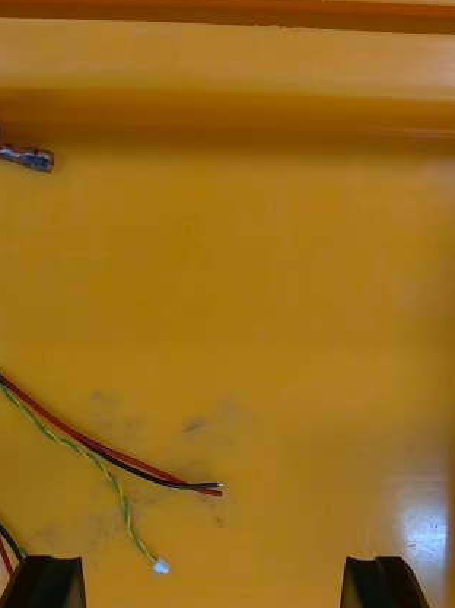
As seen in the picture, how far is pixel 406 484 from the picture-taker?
233mm

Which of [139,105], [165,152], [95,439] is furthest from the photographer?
[95,439]

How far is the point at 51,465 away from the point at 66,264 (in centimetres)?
7.8

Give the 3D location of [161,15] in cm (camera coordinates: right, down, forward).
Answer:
(-1.5, -6.6, 13.0)

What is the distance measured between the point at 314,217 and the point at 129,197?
65mm

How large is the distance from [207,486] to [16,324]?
3.72 inches

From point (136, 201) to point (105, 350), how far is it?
5.5 cm

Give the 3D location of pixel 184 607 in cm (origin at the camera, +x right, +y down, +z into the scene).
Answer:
(-1.8, 12.6, 23.9)

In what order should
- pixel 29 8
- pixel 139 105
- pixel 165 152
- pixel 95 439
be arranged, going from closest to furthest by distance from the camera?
pixel 29 8, pixel 139 105, pixel 165 152, pixel 95 439

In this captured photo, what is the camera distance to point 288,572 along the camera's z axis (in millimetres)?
239

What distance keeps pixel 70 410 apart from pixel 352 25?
0.159 m

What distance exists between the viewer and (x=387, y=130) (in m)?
0.194

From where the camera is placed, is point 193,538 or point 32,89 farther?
point 193,538

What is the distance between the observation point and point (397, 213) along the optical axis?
206 millimetres

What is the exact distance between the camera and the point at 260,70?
0.427 feet

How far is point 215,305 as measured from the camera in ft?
0.685

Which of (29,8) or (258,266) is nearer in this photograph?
(29,8)

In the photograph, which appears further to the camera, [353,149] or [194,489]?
[194,489]

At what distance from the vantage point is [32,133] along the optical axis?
189 mm

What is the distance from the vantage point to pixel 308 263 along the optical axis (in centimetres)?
20.8

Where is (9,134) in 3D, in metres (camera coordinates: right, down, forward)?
(-0.073, -0.056, 0.189)

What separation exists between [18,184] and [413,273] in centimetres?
14.3

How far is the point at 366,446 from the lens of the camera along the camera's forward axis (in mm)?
227
